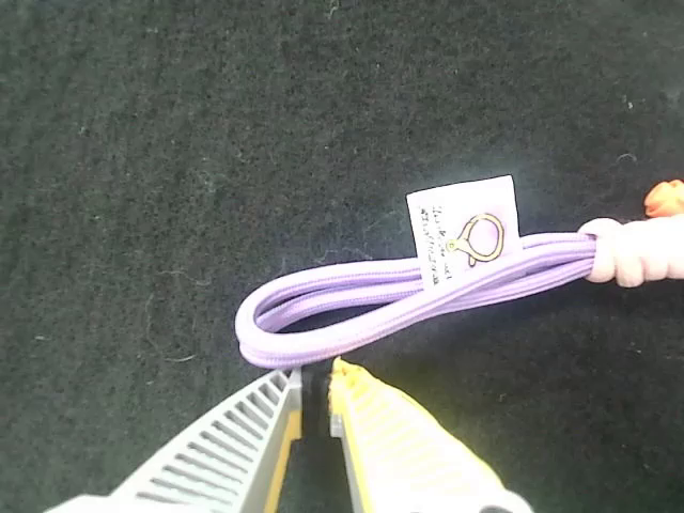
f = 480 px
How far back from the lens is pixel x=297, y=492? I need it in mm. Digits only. 133
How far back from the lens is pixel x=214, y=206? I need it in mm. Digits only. 143
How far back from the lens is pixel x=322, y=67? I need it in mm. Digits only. 147
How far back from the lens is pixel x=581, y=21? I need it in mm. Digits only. 148
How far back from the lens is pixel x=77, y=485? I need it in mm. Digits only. 134
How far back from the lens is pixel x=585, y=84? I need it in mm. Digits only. 146
